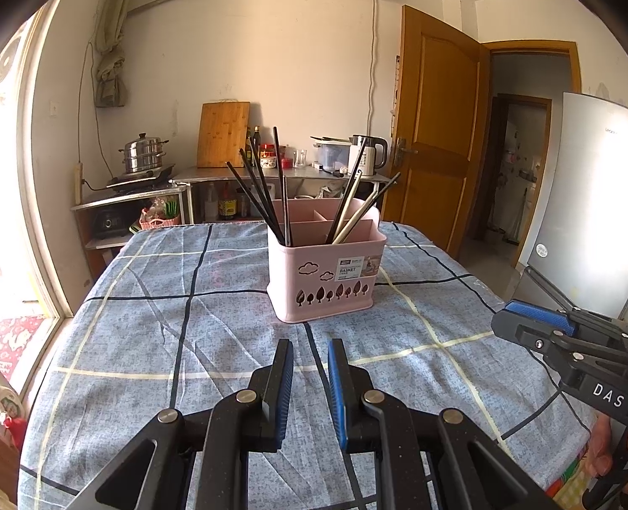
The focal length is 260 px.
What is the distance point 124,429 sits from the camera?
15.6 centimetres

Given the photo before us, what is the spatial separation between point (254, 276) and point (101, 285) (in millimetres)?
299

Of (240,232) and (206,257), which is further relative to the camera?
(240,232)

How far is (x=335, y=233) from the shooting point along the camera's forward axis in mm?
316

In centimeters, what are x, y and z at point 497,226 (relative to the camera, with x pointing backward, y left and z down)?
(-299.1, -259.2, -46.6)

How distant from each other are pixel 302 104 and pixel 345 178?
0.682 metres

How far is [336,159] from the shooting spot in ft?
4.940

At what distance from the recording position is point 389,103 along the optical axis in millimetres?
1604

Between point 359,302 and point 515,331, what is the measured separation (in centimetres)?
25.9

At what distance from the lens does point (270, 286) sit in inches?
15.57

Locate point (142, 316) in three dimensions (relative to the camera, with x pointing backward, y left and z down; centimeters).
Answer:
(-30.4, 24.6, 8.3)

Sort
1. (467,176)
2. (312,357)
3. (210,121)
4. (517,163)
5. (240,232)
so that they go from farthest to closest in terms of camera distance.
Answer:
1. (517,163)
2. (467,176)
3. (210,121)
4. (240,232)
5. (312,357)

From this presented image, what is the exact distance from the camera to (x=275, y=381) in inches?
3.35

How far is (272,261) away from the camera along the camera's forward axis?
1.151 ft

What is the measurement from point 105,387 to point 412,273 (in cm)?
52.2

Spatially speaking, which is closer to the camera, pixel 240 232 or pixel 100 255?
pixel 240 232

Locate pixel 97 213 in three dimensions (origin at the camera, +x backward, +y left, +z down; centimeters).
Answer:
(-113.1, 128.9, -28.9)

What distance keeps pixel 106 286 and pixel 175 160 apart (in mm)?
1415

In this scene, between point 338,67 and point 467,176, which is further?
point 467,176

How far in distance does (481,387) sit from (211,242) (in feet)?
1.815

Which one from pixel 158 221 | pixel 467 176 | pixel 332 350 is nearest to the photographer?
pixel 332 350

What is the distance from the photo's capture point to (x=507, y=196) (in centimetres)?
284.0

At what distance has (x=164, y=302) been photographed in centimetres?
33.9
